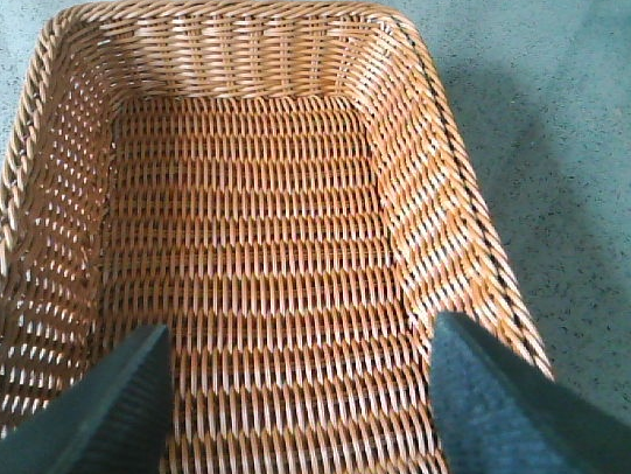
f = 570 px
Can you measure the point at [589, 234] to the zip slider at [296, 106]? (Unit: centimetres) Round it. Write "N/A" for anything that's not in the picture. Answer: N/A
